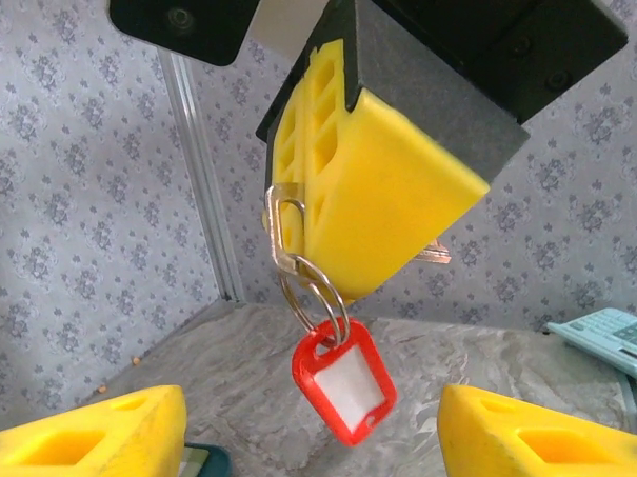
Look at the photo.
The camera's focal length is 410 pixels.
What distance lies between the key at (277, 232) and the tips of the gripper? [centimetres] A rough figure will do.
4 cm
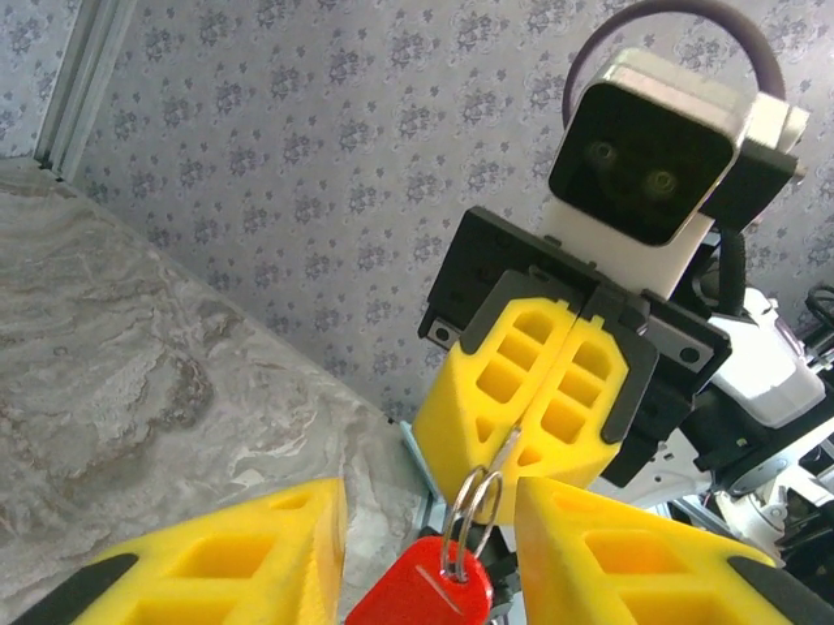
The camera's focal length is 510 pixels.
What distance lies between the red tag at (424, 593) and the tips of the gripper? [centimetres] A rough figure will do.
4 cm
